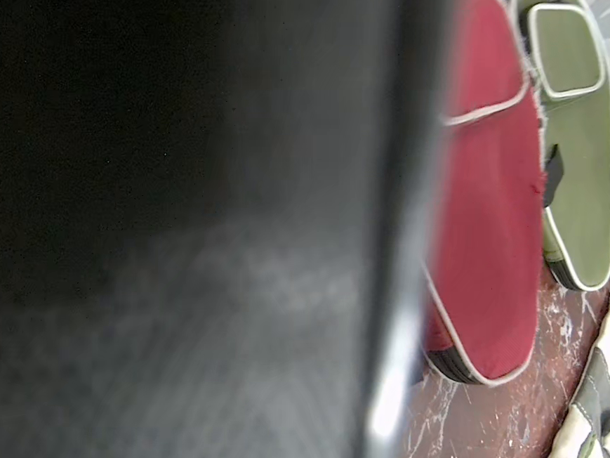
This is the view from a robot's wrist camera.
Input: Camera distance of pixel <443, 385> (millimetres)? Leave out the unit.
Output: 375
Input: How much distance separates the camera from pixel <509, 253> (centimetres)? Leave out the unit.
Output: 36.3
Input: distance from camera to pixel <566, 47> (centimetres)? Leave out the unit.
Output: 51.6
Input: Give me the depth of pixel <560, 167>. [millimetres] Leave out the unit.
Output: 498
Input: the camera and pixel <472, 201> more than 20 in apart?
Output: no
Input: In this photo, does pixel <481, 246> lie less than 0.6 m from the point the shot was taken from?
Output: yes
